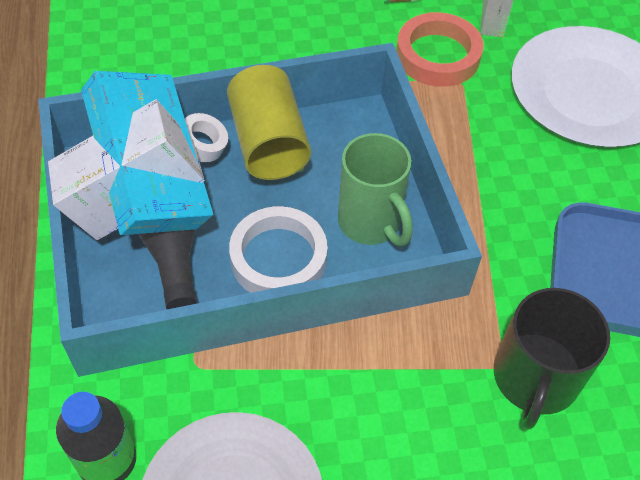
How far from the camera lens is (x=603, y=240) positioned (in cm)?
93.0

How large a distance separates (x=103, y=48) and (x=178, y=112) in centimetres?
26.6

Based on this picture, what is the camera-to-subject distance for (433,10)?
1132 mm

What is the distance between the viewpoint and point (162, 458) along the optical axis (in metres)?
0.769

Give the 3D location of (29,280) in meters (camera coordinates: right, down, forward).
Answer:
(-0.665, 0.093, 1.965)

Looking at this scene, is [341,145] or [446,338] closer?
[446,338]

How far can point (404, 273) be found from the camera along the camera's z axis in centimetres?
81.9

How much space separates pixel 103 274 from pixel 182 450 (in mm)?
216

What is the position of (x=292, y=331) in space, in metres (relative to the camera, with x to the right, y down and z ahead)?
(-0.028, 0.092, 0.861)

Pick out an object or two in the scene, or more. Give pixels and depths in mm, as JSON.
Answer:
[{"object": "plate", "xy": [582, 84], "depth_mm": 1058}, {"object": "mug", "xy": [373, 203], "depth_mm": 857}]

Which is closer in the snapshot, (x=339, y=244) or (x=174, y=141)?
(x=174, y=141)

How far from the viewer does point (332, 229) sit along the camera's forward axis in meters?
0.929

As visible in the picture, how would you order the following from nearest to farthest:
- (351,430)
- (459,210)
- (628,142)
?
1. (351,430)
2. (459,210)
3. (628,142)

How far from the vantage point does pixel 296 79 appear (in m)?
0.984

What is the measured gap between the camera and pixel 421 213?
0.944 meters

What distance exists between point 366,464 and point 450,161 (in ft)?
1.228

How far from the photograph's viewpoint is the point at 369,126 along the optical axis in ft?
3.321

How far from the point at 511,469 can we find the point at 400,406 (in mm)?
116
